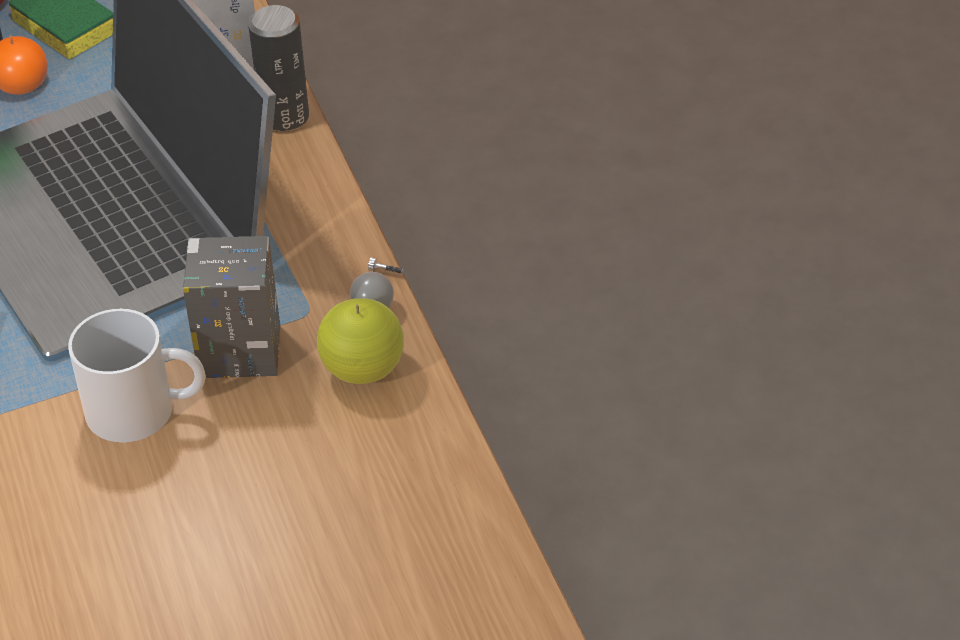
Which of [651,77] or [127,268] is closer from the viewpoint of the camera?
[127,268]

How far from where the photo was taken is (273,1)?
3.740 m

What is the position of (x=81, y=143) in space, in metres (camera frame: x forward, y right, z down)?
(2.097, -0.421, -0.187)

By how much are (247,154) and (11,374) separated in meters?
0.306

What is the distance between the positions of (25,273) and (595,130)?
1659 millimetres

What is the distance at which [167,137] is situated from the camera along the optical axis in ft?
6.762

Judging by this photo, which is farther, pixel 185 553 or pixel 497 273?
pixel 497 273

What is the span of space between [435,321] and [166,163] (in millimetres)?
1112

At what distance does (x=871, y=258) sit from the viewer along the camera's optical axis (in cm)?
322.4

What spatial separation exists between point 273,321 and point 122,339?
14.0cm

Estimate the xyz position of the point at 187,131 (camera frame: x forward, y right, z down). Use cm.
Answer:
(201.2, -29.7, -19.1)

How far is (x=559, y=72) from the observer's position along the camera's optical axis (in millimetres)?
3576

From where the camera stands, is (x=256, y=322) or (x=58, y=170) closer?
(x=256, y=322)

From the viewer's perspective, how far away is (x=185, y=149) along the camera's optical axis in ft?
6.656

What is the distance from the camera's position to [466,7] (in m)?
3.716

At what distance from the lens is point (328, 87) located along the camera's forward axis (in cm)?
355.8

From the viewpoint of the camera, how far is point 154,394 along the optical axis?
1.800 metres
